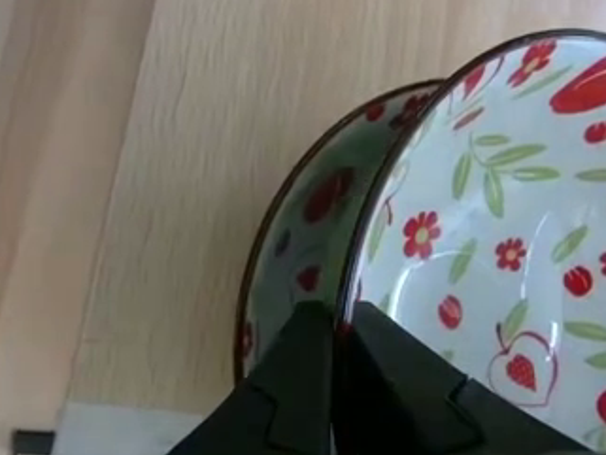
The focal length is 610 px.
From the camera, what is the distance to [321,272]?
119 millimetres

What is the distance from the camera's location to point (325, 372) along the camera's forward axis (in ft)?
0.25

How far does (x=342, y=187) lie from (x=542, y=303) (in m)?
0.07

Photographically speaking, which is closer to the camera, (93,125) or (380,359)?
(380,359)

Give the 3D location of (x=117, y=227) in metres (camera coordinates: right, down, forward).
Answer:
(-0.049, 0.000, 0.160)

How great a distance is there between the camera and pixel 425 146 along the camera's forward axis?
128 mm

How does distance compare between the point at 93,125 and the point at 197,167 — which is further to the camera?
the point at 93,125

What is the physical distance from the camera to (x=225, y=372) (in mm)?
171

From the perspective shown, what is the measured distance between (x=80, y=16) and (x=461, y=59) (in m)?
0.19

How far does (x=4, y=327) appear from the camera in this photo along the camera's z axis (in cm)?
28.0

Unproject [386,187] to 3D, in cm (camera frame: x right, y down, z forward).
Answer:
(1.4, -0.7, 10.2)

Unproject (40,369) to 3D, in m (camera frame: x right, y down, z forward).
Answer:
(-0.124, 0.067, 0.286)

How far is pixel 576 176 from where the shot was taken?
0.15 meters

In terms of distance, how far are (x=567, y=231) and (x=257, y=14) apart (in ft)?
0.34

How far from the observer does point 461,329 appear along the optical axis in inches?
5.88

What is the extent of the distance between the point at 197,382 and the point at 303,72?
9.5 cm

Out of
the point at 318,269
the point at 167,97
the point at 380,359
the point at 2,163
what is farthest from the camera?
the point at 2,163

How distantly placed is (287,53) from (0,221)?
0.17m

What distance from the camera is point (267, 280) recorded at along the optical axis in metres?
0.12

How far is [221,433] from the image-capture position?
6.2cm

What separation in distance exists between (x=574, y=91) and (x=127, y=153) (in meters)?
0.11

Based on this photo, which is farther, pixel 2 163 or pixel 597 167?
pixel 2 163

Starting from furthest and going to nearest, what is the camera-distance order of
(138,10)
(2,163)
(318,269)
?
(138,10), (2,163), (318,269)
